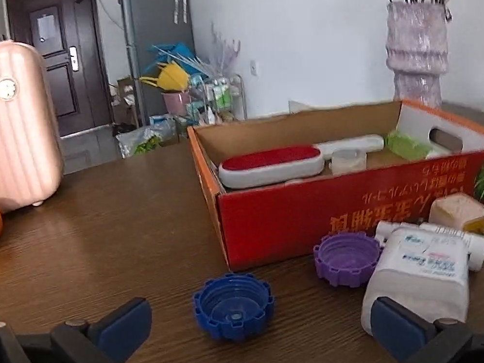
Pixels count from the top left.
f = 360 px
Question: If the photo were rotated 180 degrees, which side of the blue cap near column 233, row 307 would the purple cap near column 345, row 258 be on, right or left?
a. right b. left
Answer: b. left

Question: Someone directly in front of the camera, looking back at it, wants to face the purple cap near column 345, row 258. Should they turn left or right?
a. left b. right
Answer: a. left

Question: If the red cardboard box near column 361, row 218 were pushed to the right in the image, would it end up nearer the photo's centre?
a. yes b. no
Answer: b. no

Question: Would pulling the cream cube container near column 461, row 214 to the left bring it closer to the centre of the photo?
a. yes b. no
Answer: a. yes

